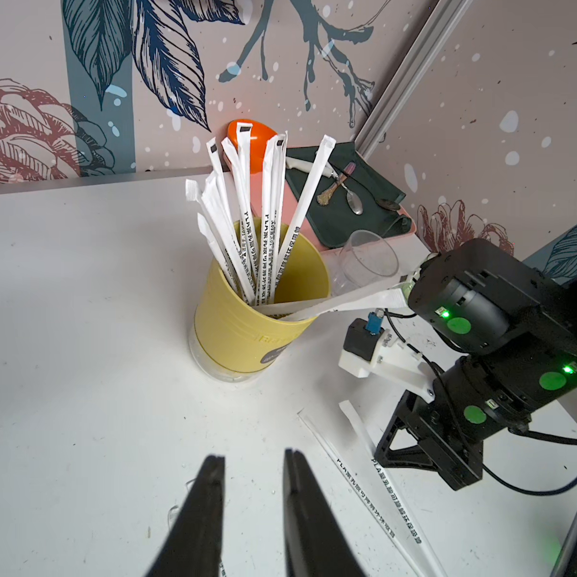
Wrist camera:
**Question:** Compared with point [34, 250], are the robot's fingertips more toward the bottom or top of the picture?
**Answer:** bottom

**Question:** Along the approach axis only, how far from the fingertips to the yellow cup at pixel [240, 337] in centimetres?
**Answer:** 18.3

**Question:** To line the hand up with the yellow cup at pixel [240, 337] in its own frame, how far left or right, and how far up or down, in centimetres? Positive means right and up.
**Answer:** -1.4, -9.0

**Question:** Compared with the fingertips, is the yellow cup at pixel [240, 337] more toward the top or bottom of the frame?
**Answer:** top

